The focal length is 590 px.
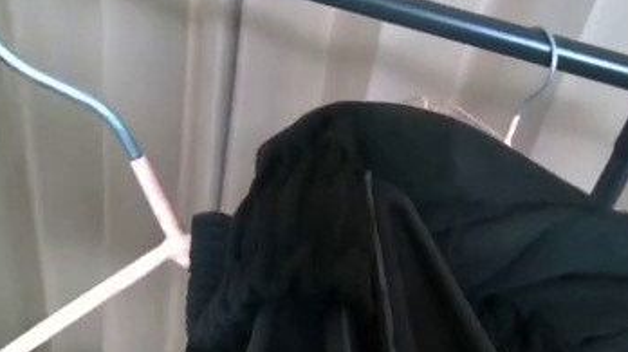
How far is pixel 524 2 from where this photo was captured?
2.073 ft

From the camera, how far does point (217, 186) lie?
3.095ft

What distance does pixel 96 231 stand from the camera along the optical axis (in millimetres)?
1063

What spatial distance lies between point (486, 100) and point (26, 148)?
787mm

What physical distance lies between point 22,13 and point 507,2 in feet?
2.340

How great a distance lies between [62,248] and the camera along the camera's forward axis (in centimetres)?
110.8

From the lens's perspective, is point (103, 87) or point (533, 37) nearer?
point (533, 37)

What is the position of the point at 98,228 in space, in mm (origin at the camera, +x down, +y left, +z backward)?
(98, 394, -1057)

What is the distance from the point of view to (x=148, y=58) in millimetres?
875

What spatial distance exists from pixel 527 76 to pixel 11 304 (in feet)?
3.833

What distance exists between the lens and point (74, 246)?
3.595 ft

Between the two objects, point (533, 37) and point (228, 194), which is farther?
point (228, 194)

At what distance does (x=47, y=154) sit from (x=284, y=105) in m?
0.461

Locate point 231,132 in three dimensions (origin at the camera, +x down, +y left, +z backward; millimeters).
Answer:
(-63, 123, -891)

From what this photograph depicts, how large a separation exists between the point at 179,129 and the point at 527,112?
51.1 centimetres

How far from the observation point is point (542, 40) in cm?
45.7

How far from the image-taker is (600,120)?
2.196 ft

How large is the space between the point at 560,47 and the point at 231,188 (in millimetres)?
591

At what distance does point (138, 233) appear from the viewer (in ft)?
3.366

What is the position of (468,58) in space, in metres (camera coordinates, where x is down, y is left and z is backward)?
(-0.137, -0.183, -0.703)
